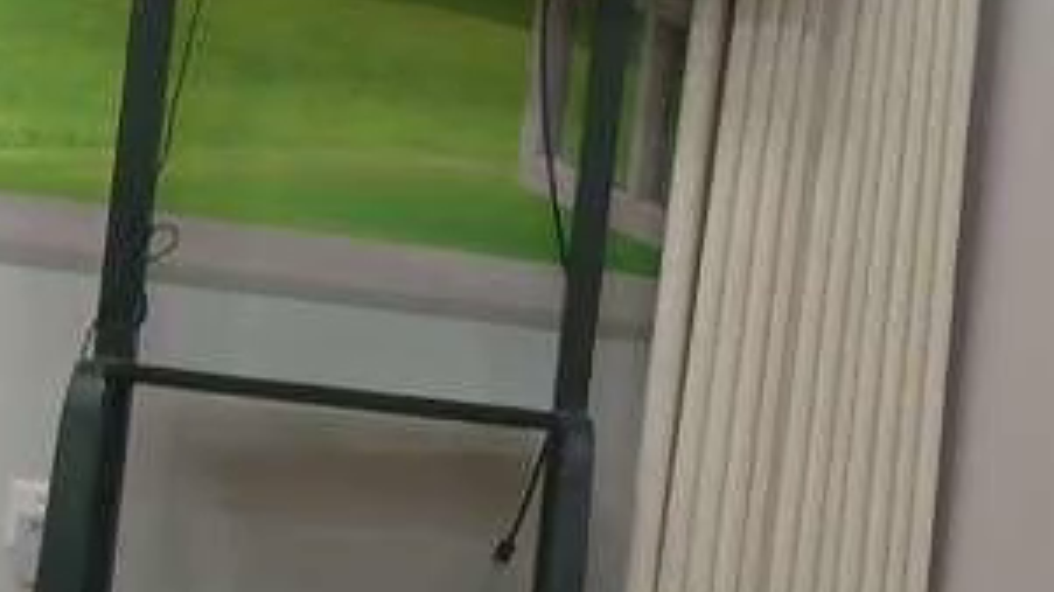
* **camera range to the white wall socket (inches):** 64
